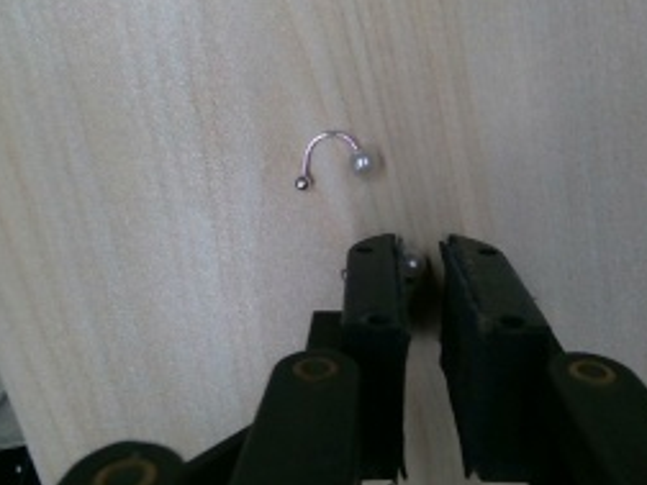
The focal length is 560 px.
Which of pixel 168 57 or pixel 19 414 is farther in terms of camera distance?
pixel 19 414

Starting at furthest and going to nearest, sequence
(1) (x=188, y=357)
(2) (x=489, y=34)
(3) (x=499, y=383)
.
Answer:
(1) (x=188, y=357) > (2) (x=489, y=34) > (3) (x=499, y=383)

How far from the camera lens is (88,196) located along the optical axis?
11.1 cm

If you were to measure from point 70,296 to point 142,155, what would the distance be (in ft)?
0.109

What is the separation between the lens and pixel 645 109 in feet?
0.317

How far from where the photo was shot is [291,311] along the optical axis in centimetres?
11.2

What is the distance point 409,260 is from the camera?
0.107 m

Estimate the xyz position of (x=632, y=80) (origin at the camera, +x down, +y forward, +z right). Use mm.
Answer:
(-29, 96, 56)

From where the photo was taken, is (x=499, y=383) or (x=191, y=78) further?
(x=191, y=78)

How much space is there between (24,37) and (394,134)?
70 millimetres

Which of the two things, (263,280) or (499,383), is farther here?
(263,280)

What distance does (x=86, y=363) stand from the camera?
0.120m

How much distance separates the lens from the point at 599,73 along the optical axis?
0.096m

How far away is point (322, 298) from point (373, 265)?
0.031 m

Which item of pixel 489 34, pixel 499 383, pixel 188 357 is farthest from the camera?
pixel 188 357

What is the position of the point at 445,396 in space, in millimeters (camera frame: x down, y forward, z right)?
(32, 114, 25)

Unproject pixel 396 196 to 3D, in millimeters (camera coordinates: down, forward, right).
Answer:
(-9, 105, 14)

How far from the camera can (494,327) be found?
6.8cm

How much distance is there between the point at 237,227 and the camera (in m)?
0.109

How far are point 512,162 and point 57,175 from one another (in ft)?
0.283

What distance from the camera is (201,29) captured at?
10.1cm

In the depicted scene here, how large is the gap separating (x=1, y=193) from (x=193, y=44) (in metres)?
0.048
